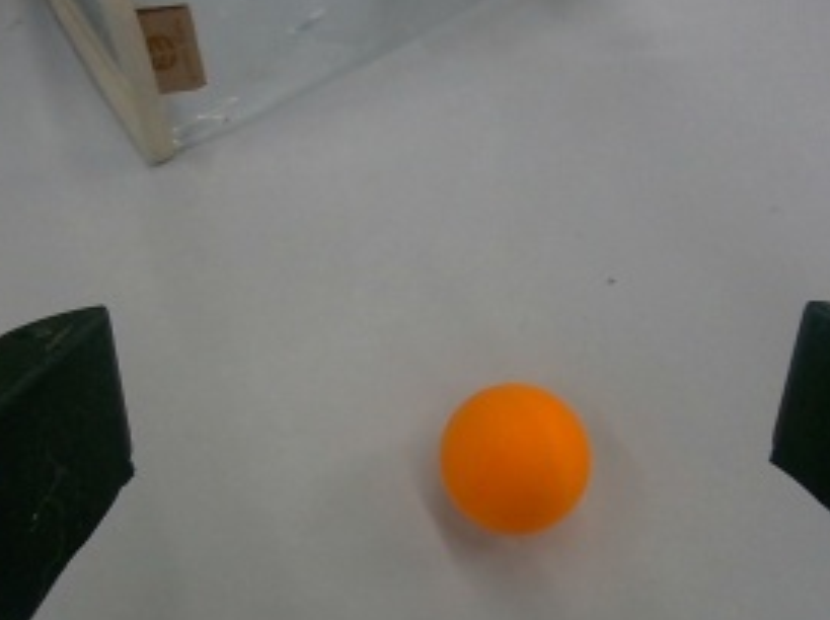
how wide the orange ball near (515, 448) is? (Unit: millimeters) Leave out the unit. 37
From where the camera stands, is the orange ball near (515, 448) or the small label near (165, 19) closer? orange ball
